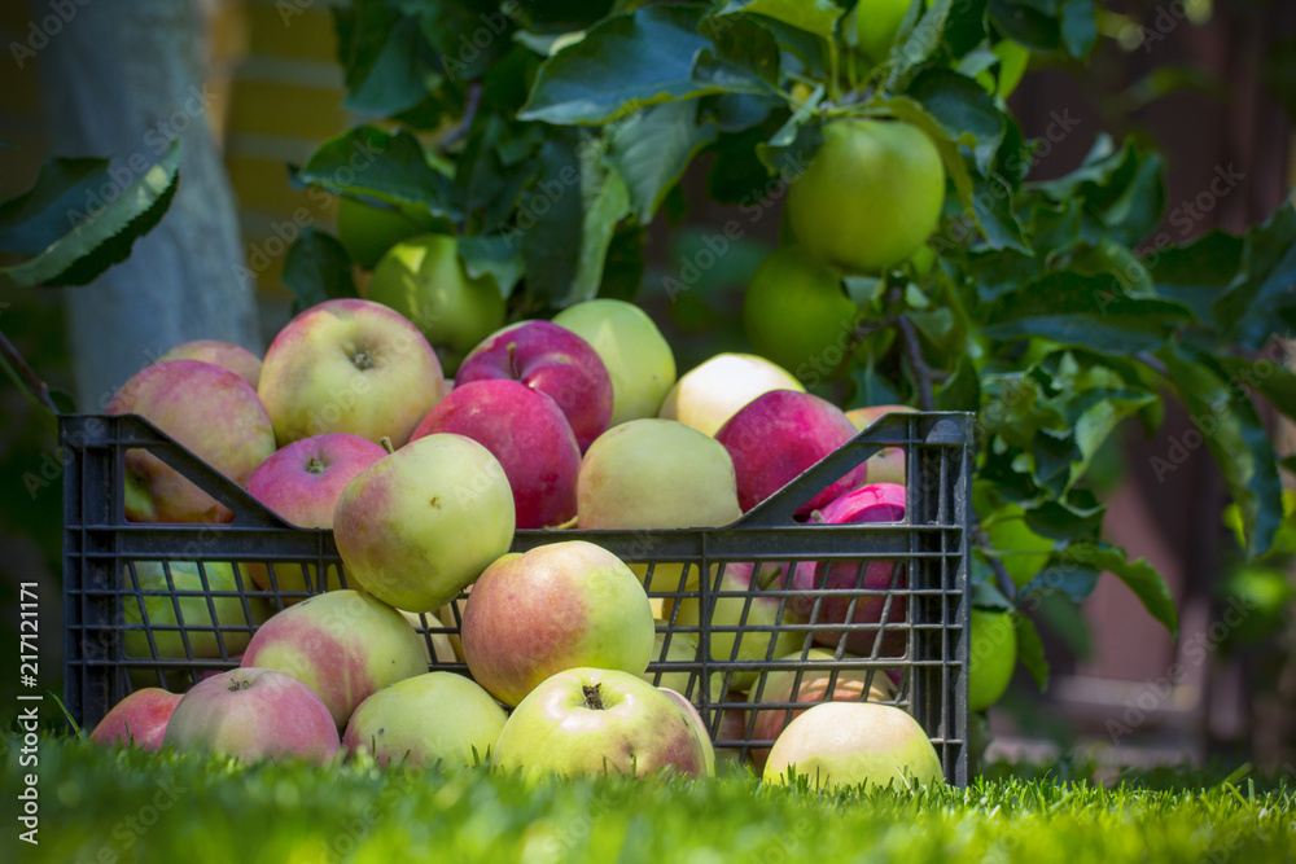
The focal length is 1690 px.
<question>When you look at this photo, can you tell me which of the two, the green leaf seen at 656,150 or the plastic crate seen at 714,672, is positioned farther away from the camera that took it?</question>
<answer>the green leaf</answer>
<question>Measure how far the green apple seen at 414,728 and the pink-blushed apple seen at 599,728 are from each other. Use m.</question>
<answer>approximately 0.087 m</answer>
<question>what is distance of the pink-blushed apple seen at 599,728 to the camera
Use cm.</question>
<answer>approximately 66.3 cm</answer>
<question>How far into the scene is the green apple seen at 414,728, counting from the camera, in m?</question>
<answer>approximately 0.701 m</answer>
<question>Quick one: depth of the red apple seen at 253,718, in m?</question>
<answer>approximately 0.673 m</answer>
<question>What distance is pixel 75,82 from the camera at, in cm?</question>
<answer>approximately 121.2 cm</answer>
